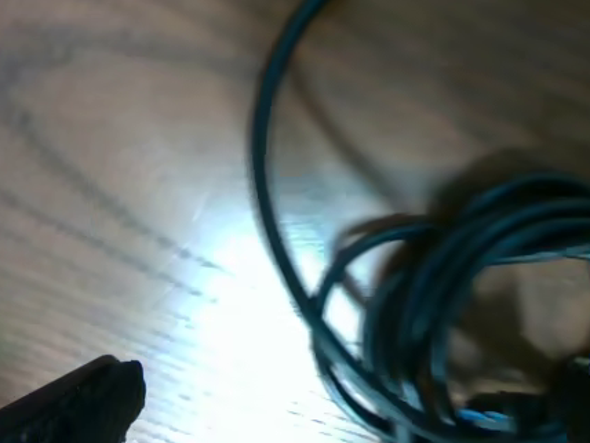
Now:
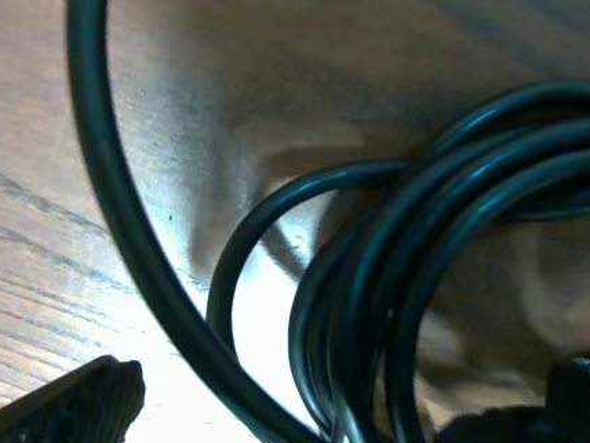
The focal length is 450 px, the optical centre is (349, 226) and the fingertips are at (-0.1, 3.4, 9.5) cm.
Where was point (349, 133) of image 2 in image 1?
[397, 206]
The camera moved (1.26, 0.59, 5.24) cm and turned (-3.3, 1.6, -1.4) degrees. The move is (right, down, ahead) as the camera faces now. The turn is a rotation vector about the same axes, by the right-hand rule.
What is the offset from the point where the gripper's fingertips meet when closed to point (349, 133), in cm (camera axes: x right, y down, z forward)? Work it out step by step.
In image 1: (397, 206)
Lens distortion: small
With the camera's turn undone = (397, 206) rotated by (3.3, -1.6, 1.4) degrees = (385, 181)
Parallax in y = 181 − 133 = 48 px
Pixels from centre = 181 − 226 = -45 px
Depth = (focal length × move down − pixels from centre × move ahead) / parallax = (450 × 0.59 − (-45) × 5.24) / 48 = (265.5 − (-235.8)) / 48 = 501.3 / 48 = 10.4 cm
Right of the camera = (x − centre x) × depth / focal length = (349 − 349) × 10.4 / 450 = 0.0 cm
Down from the camera = (y − centre y) × depth / focal length = (133 − 226) × 10.4 / 450 = -2.1 cm
Offset = (right, down, depth) − fingertips = (0.0, -2.1, 10.4) − (-0.1, 3.4, 9.5) = (0.1, -5.5, 0.9) cm
Is that point where the fingertips would close? no
